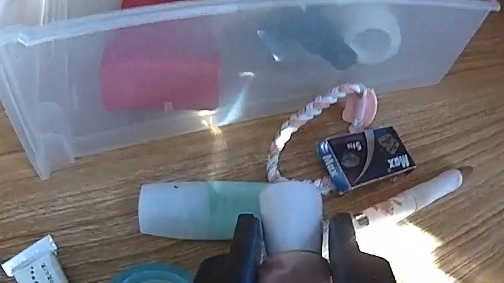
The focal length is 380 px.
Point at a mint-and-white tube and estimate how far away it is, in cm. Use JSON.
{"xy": [203, 209], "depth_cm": 14.1}
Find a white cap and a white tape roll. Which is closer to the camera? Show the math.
White cap: pixel (291, 219), depth ≈ 11.0 cm
White tape roll: pixel (373, 36), depth ≈ 17.6 cm
Compare the depths: 11.0 < 17.6
Closer: white cap
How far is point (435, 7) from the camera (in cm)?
17.6
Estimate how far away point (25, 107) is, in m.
0.110
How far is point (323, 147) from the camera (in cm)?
17.8
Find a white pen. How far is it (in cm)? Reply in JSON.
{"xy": [410, 200], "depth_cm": 17.1}
